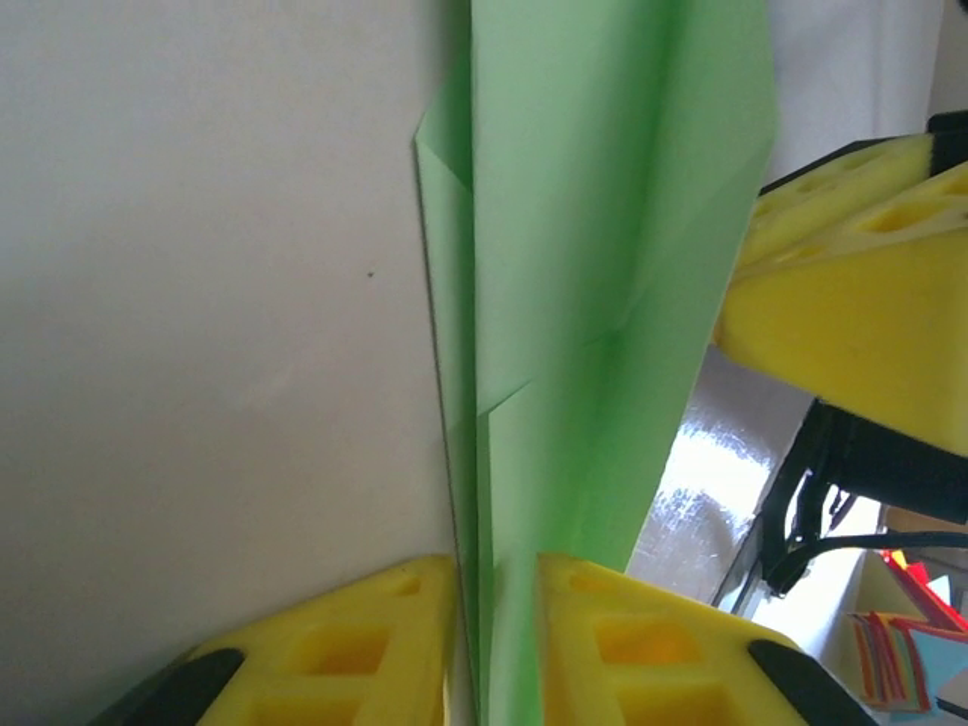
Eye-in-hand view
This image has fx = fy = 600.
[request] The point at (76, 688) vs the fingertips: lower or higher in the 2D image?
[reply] lower
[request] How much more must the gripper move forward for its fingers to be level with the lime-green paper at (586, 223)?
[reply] 3.6 cm
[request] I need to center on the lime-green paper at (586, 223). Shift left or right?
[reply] right
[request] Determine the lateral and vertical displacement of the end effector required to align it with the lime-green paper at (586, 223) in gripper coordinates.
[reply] right by 1.6 cm; up by 4.9 cm
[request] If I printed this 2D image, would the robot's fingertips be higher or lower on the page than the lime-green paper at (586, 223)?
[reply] lower
